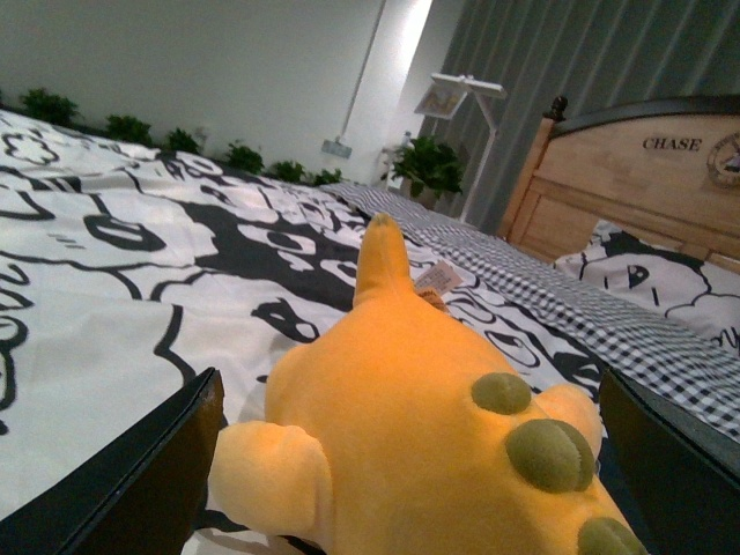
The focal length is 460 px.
The orange-yellow plush toy at (394, 461) is staying where it is; to get the black-and-white bedcover at (116, 278) there, must it go farther from the camera or closer to it?
A: closer B: farther
A: closer
Along the image's horizontal axis, which side of the jaws does the black-and-white bedcover at (116, 278) fall on?
A: left B: right
A: left
To get to the orange-yellow plush toy at (394, 461), must the black-and-white bedcover at (116, 278) move right or left in the picture?
A: right B: left
A: right
Which vertical image direction gets the gripper lined up with the orange-yellow plush toy at (394, 461)?
A: up B: down
B: down
The black-and-white bedcover at (116, 278) is the goal: which vertical direction on screen gets the orange-yellow plush toy at (394, 461) there?
A: up B: down
A: up
